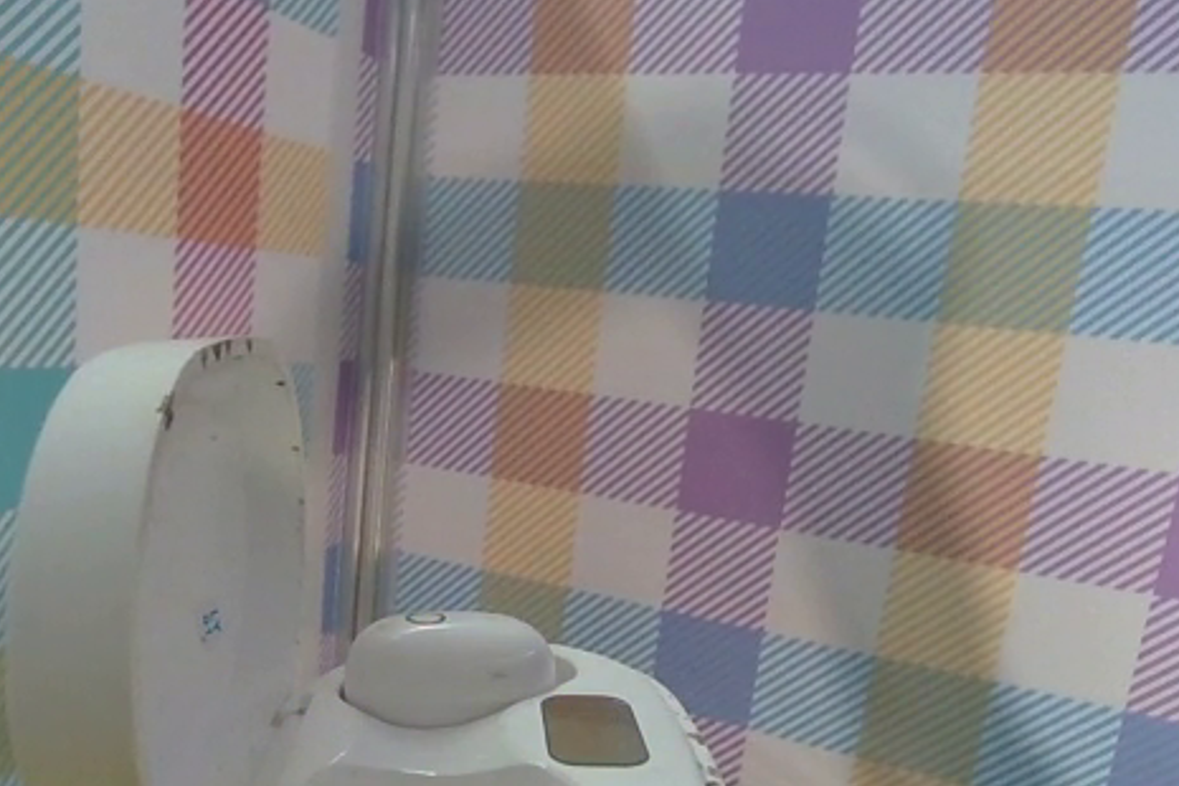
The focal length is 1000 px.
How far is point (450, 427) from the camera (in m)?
0.938
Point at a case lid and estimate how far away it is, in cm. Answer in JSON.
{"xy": [140, 784], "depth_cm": 6.3}
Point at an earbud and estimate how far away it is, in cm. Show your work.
Position in the image: (422, 670)
Opposite edges: (346, 670), (554, 670)
Apparent size = 554 − 346 = 208 px
Real size ≈ 1.9 cm
Distance from the camera = focal length × real size / apparent size = 1000 × 1.9 / 208 = 9.1 cm
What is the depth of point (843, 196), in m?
0.761
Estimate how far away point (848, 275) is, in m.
0.767
